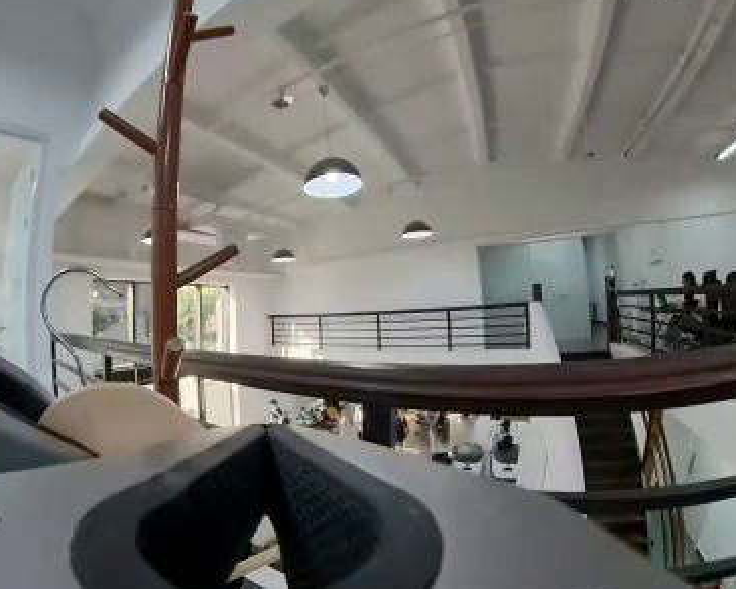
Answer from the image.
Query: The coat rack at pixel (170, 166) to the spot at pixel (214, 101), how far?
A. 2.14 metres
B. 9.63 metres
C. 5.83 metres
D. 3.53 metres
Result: D.
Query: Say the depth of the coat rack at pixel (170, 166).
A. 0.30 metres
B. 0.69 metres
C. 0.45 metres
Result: A.
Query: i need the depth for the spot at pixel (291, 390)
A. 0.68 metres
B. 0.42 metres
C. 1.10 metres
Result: A.
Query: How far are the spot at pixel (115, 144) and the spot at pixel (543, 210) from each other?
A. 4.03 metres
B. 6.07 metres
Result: B.
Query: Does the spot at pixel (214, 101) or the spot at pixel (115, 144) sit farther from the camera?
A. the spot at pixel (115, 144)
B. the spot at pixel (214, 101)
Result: B.
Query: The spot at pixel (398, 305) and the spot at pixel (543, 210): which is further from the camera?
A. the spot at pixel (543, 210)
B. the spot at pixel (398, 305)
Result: B.
